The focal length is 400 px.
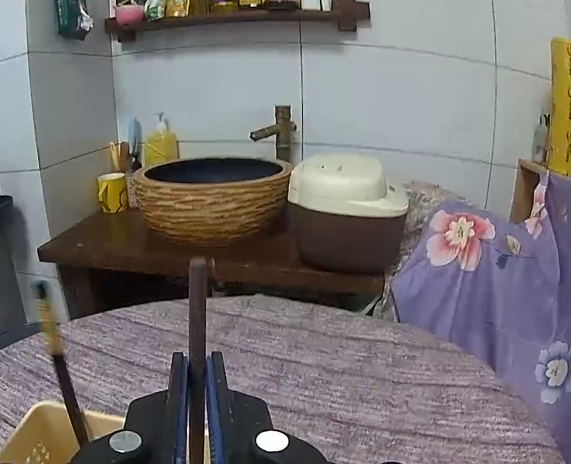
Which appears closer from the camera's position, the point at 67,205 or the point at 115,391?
the point at 115,391

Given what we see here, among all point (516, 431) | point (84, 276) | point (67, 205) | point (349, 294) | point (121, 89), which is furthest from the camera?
point (121, 89)

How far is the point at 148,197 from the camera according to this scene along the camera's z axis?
0.809m

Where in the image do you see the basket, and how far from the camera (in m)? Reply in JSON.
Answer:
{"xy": [36, 445], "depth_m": 0.180}

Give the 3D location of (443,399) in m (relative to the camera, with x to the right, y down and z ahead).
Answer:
(0.200, 0.192, 0.421)

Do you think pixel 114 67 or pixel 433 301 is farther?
pixel 114 67

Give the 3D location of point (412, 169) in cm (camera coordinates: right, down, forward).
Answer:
(38.7, -18.6, 113.8)

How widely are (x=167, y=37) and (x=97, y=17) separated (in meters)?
0.231

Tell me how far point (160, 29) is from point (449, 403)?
1182 millimetres

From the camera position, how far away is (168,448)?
2.78 inches

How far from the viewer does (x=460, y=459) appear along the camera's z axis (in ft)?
1.101

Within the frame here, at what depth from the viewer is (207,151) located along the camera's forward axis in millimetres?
1180

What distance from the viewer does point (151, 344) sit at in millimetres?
504

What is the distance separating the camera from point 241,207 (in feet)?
2.630

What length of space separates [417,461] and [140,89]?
1194mm

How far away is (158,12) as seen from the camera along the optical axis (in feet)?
3.137

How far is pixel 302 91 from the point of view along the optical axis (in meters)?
1.097

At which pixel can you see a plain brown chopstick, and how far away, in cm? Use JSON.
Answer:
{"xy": [198, 299], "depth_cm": 13.2}

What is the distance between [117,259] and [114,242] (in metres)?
0.085
